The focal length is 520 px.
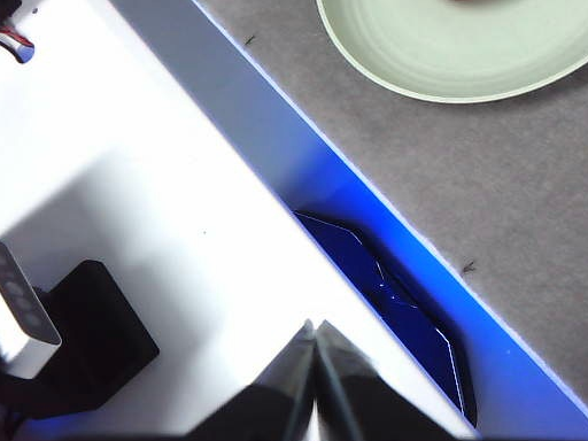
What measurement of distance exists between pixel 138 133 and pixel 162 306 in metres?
0.13

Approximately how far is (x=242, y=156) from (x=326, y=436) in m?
0.28

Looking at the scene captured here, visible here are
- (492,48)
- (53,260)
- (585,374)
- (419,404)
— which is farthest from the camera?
(53,260)

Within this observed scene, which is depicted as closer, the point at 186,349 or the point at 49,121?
the point at 186,349

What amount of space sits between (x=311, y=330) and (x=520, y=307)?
200 millimetres

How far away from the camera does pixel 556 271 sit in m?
0.28

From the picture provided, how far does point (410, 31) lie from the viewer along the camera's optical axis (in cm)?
33.5

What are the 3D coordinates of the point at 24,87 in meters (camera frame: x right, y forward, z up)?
(-0.220, 0.440, 0.109)

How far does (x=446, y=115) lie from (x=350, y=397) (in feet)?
0.86

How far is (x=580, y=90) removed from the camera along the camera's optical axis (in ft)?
0.97

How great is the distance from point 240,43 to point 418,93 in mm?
140

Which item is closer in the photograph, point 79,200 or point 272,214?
point 272,214

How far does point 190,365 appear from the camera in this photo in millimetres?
347

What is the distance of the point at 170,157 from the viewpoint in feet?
1.25

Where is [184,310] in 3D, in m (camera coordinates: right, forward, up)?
(-0.074, 0.354, -0.062)

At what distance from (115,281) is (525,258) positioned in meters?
0.28

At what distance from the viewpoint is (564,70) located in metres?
0.28

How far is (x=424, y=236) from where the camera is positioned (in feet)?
1.01

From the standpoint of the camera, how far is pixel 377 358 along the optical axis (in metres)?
0.31

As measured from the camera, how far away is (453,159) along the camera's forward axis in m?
0.31

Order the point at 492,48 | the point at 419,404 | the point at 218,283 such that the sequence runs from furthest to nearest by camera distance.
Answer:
the point at 218,283 > the point at 492,48 > the point at 419,404

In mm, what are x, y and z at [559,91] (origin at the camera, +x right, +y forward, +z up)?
(155, 299, 75)

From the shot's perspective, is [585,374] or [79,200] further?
[79,200]
